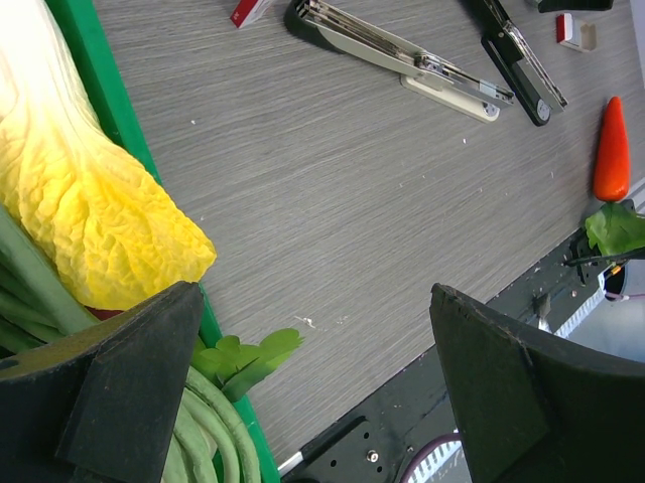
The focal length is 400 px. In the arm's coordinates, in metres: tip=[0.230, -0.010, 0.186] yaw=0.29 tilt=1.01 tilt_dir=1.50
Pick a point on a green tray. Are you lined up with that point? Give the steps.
Green tray: at (77, 17)
Spot straight below the gripper: (203, 275)
Offset right in the picture ≈ -0.084 m
Offset up in the picture ≈ 0.140 m
Picture right, in the arm's axes = (cos(yaw), sin(yaw)) = (cos(0.29), sin(0.29)) = (0.958, 0.286)
Picture up, in the arm's axes = (-sin(yaw), cos(yaw)) = (-0.286, 0.958)
Move = offset right × picture right + offset up × picture up = -0.084 × (0.958, 0.286) + 0.140 × (-0.286, 0.958) = (-0.121, 0.110) m
Target = tip + move = (0.230, -0.010) + (-0.121, 0.110) = (0.109, 0.100) m
Distance to move = √((-0.121)² + 0.110²) = 0.164 m
Lined up (within 0.02 m)? 0.164 ≥ 0.02, so no
